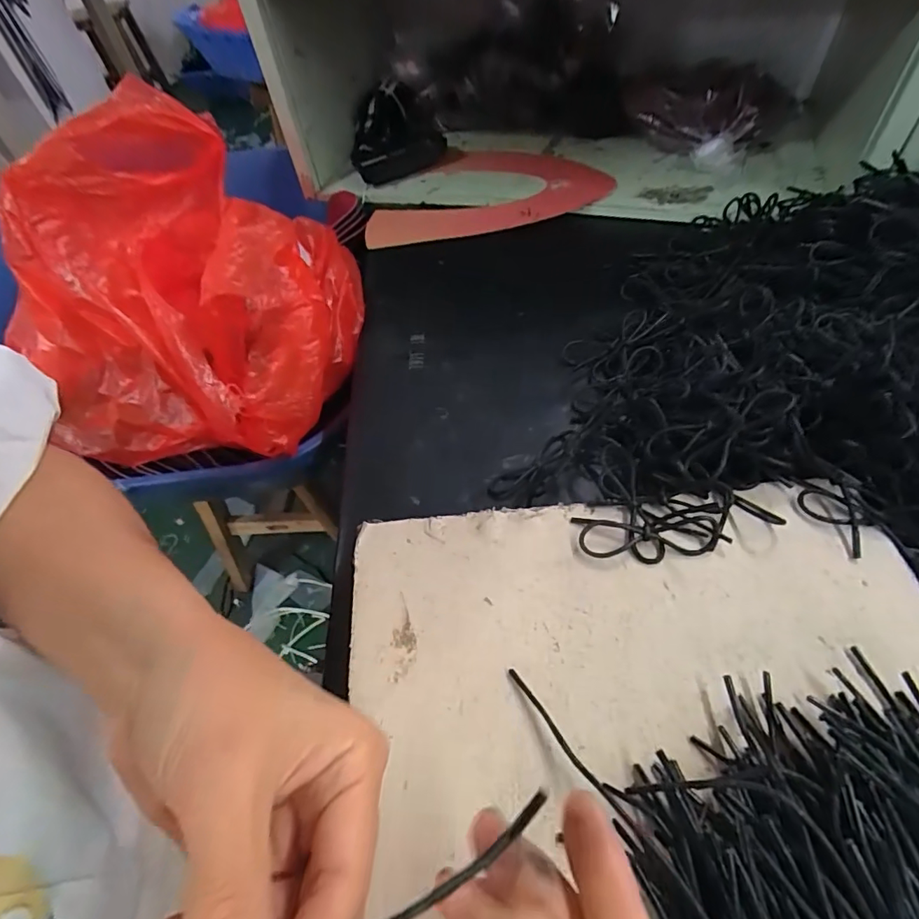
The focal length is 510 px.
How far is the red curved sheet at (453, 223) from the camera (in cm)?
58.1
